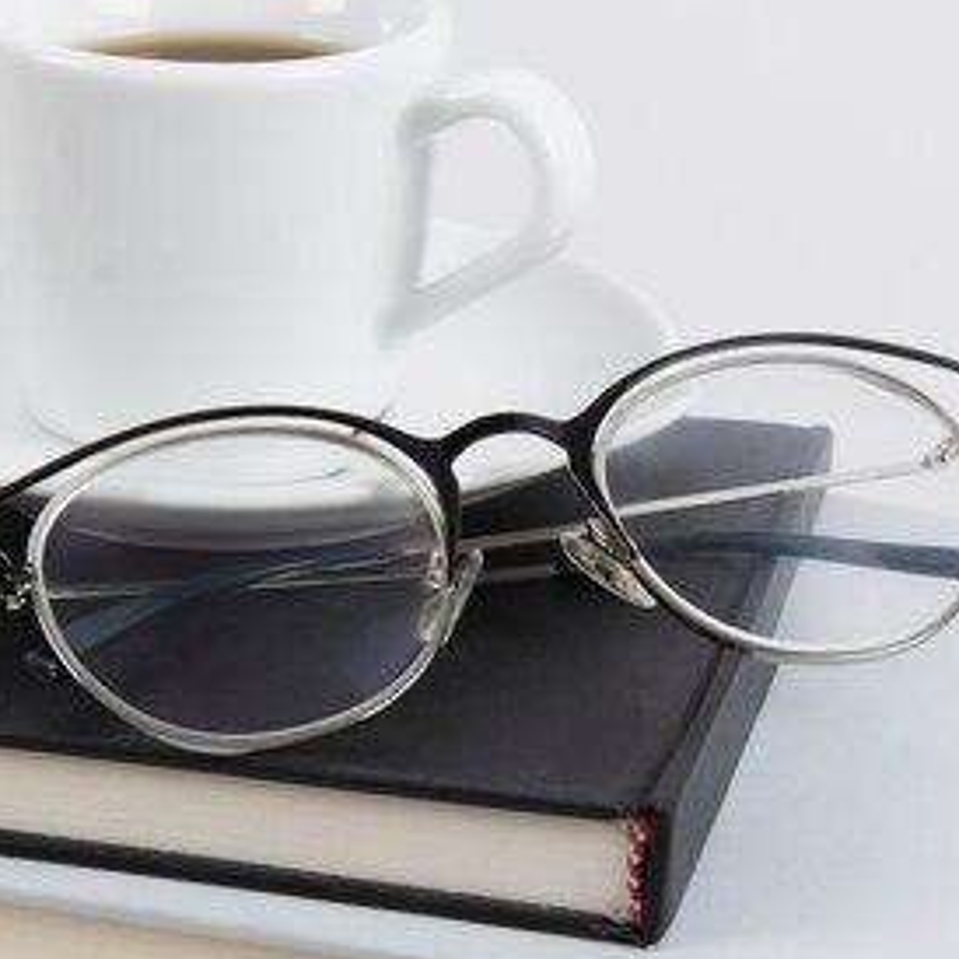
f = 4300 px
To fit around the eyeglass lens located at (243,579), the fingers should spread 5.5 centimeters.
